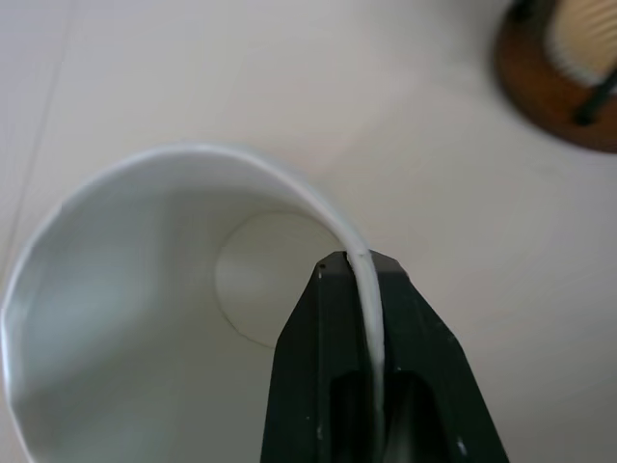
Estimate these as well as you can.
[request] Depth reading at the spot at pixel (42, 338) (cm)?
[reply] Approximately 8 centimetres.
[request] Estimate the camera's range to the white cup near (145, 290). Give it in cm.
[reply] That's 11 centimetres.
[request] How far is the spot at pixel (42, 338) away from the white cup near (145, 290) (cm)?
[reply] About 3 centimetres apart.
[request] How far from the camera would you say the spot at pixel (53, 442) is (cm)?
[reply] Maybe 8 centimetres.
